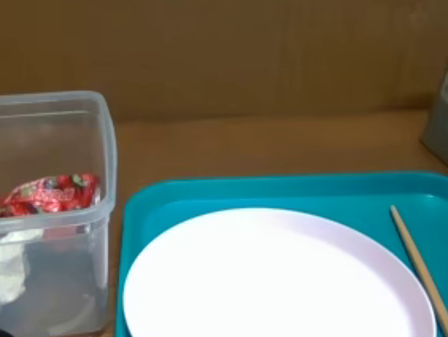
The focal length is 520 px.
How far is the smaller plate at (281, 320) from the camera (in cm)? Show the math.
Actual span ≈ 18.3 cm
Opposite edges: (131, 335), (423, 292)
Span in the image = √((423 - 131)² + (335 - 292)²) = 295 px
Distance from the camera = focal length · actual span / span in the image = 520 · 18.3 / 295 = 32.3 cm
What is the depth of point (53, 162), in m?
0.434
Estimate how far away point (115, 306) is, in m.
0.347
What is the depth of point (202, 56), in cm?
58.5
